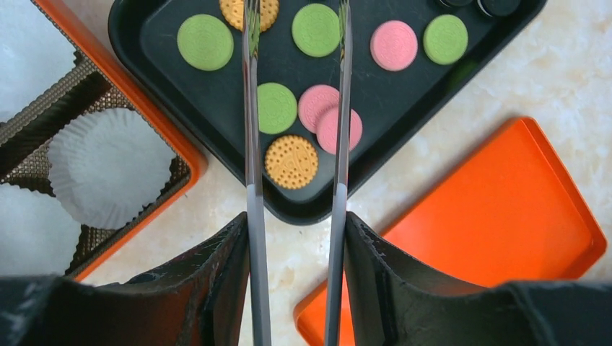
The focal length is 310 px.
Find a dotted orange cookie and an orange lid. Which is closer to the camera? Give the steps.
Dotted orange cookie: pixel (291, 158), depth ~ 28.1 cm
Orange lid: pixel (500, 227), depth ~ 34.3 cm
Depths: 28.1 < 34.3
Answer: dotted orange cookie
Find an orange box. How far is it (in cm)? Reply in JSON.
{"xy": [73, 30], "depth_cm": 20.0}
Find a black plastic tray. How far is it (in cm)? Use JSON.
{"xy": [398, 99], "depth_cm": 30.3}
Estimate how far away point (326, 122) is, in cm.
27.8
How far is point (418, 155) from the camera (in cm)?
31.6
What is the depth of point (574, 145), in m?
0.35
